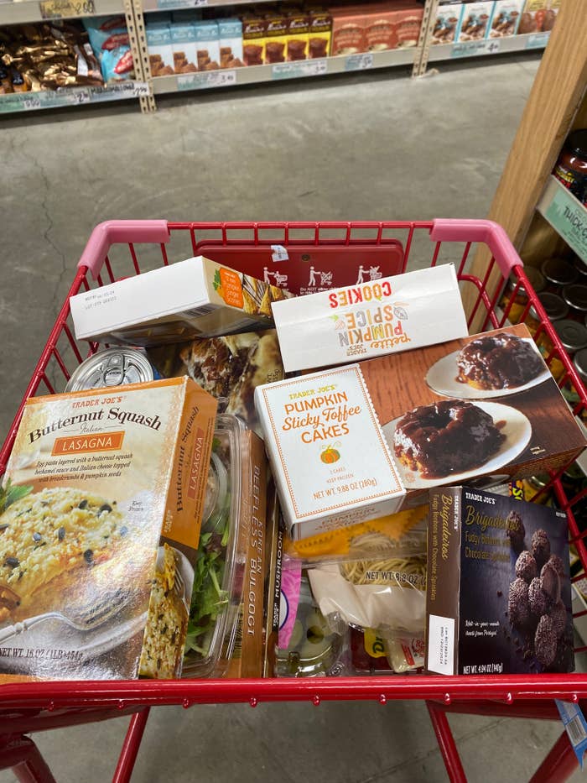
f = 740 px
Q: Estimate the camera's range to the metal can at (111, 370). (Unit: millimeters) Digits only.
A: 683
